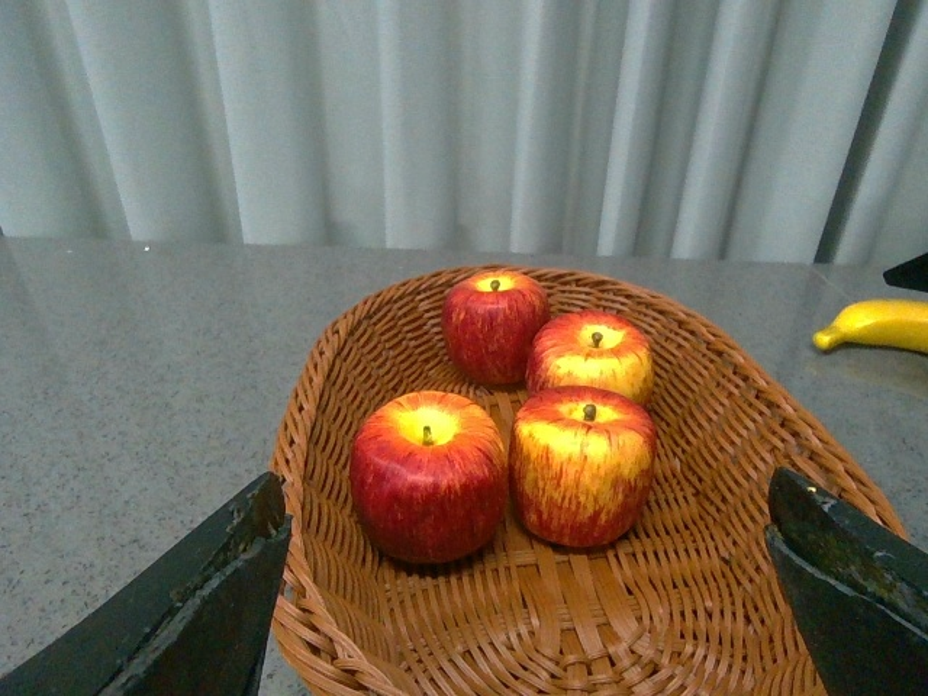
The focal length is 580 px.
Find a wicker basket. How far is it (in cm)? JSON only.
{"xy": [674, 609], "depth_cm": 23.8}
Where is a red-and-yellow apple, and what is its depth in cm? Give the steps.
Position in the image: (495, 312)
Opposite edges: (468, 376), (512, 272)
Span in pixels = sqrt((512 - 468)**2 + (376 - 272)**2) = 113 px
Real span ~ 7.3 cm
Distance = focal length * real span / span in pixels = 580 * 7.3 / 113 = 37.5 cm
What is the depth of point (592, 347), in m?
0.313
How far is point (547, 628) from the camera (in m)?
0.230
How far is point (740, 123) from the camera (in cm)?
58.3
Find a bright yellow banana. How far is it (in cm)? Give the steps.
Position in the image: (875, 322)
Opposite edges: (870, 345), (871, 301)
Span in pixels = sqrt((871 - 870)**2 + (345 - 301)**2) = 44 px
Real span ~ 3.6 cm
Distance = focal length * real span / span in pixels = 580 * 3.6 / 44 = 47.5 cm
